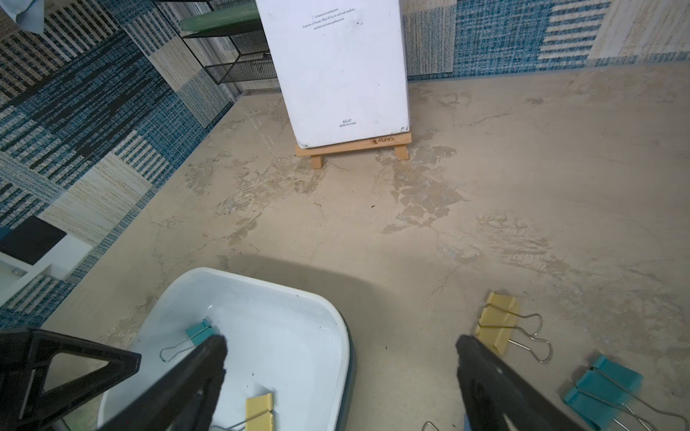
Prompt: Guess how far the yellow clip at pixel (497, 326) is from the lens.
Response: Maybe 0.23 m.

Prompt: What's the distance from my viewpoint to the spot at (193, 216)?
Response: Estimated at 0.49 m.

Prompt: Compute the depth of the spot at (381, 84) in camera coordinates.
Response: The spot at (381, 84) sits about 0.32 m away.

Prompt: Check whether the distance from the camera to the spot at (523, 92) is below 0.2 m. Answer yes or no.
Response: No

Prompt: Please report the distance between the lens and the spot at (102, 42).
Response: The spot at (102, 42) sits about 0.52 m away.

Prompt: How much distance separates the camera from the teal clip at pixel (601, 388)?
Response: Its depth is about 0.20 m.

